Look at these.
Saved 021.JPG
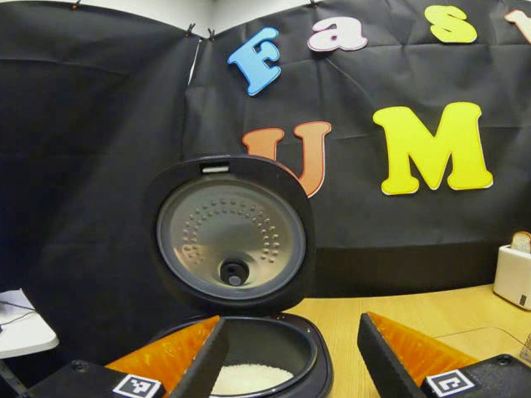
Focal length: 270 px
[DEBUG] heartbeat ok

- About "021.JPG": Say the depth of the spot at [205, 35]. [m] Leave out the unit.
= 1.133
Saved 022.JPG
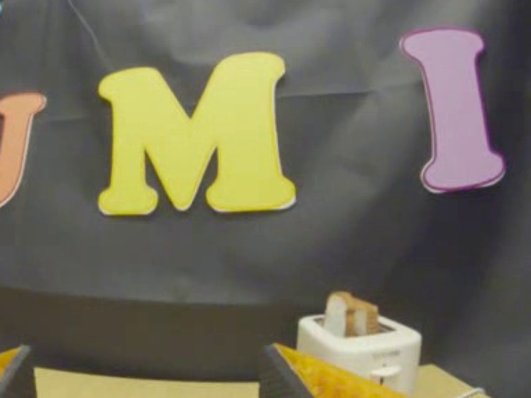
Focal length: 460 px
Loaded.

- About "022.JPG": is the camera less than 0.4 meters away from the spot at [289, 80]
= No
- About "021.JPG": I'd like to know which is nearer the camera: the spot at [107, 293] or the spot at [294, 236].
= spot at [294, 236]
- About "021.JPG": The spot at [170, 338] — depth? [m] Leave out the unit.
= 0.111
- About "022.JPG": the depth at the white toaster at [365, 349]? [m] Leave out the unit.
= 0.496
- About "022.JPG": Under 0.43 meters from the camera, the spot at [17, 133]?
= No
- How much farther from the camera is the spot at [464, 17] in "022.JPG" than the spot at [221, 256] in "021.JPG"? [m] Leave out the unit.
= 0.393
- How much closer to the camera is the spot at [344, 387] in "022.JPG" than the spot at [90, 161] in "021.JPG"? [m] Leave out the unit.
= 0.636
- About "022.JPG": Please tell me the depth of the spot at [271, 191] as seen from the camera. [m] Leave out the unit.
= 0.758
